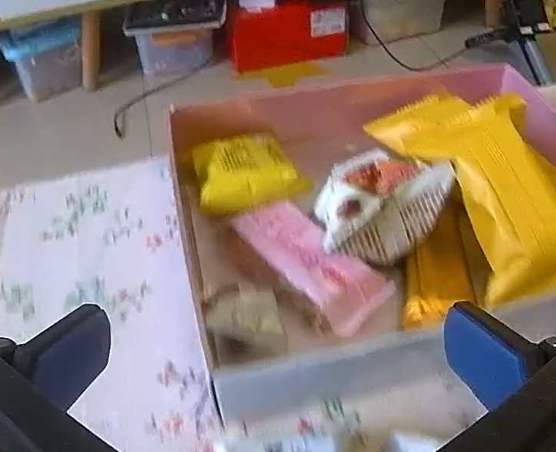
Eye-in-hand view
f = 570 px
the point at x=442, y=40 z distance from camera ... 44.9 inches
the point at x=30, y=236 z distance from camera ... 13.5 inches
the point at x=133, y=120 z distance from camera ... 38.7 inches
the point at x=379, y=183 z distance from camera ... 11.3 inches
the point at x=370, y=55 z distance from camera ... 43.3 inches
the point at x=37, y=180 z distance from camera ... 34.7 inches
